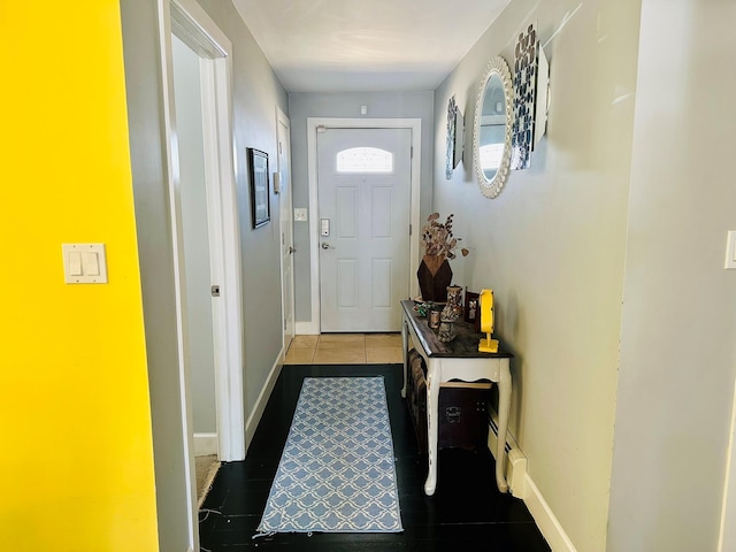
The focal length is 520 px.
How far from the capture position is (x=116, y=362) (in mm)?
1443

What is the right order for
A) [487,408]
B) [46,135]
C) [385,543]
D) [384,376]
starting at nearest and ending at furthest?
1. [46,135]
2. [385,543]
3. [487,408]
4. [384,376]

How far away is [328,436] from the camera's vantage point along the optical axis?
2865 millimetres

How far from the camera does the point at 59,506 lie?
1497 mm

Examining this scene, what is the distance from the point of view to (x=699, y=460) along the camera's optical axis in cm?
160

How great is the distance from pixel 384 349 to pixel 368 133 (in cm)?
192

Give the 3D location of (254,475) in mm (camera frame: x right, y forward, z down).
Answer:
(-539, 2480, 950)

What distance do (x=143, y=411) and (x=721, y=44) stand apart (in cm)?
188

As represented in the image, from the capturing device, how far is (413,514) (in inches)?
85.9

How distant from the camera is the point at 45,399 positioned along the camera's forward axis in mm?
1441

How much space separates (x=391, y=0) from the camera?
2436 mm

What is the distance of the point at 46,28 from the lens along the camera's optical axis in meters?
1.31

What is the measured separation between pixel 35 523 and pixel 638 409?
1786 millimetres

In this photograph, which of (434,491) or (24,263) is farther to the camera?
(434,491)

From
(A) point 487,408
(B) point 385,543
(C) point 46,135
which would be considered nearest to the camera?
(C) point 46,135

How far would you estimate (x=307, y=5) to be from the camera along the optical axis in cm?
249

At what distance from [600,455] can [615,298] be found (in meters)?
0.50

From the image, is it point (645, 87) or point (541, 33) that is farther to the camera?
point (541, 33)

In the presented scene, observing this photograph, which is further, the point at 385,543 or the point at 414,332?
the point at 414,332

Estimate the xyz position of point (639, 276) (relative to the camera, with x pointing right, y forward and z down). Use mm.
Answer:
(765, 1467, 2)

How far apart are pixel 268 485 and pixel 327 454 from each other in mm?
369

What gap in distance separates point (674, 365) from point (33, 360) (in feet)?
5.97

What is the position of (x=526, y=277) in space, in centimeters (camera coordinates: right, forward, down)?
(69, 227, 1)
